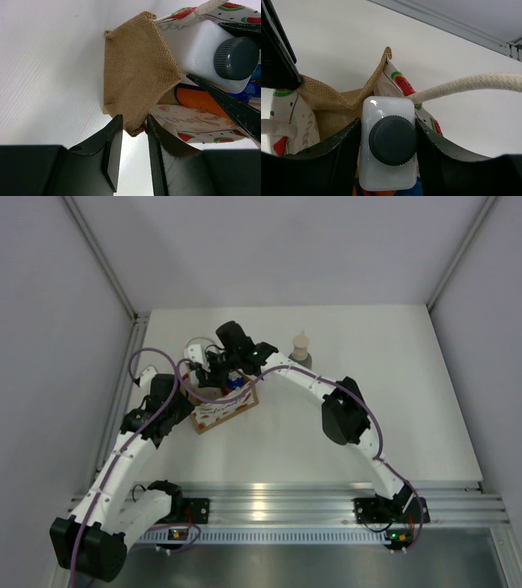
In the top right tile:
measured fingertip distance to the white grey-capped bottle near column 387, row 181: 0.051 metres.
